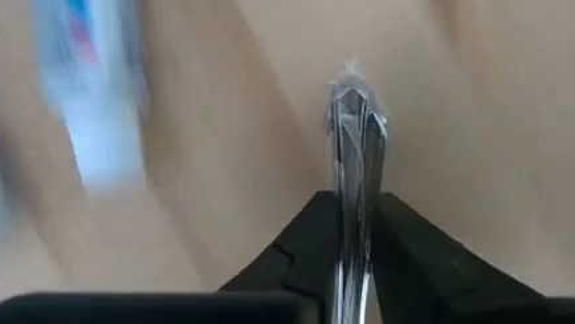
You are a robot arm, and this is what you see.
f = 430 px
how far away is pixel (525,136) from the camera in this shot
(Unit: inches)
3.9 in
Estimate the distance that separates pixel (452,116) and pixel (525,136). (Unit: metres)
0.018 m
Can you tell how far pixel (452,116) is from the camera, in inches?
4.0 in
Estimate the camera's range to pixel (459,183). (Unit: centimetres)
10.5 cm
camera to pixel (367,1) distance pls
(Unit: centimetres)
10.3 cm
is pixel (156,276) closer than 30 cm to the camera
yep
